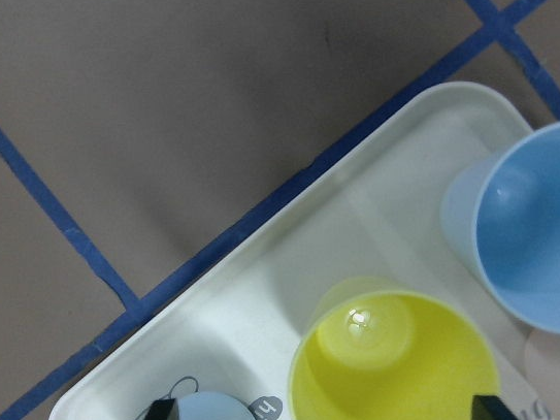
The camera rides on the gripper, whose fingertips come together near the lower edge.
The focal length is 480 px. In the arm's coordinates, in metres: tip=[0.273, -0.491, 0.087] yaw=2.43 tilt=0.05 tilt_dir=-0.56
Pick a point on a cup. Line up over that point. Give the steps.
Cup: at (395, 383)
Where the gripper would land: (317, 335)
Offset right in the picture ≈ 0.036 m
Offset up in the picture ≈ -0.019 m
Picture right, in the arm's axes = (cos(yaw), sin(yaw)) = (cos(2.43), sin(2.43)) = (-0.757, 0.653)
Picture up, in the arm's axes = (-sin(yaw), cos(yaw)) = (-0.653, -0.757)
Move = offset right × picture right + offset up × picture up = 0.036 × (-0.757, 0.653) + (-0.019) × (-0.653, -0.757) = (-0.015, 0.038) m
Goal = tip + move = (0.273, -0.491) + (-0.015, 0.038) = (0.258, -0.453) m
Length of the move = √((-0.015)² + 0.038²) = 0.041 m
Lined up before moving (within 0.02 m)? 0.041 ≥ 0.02, so no
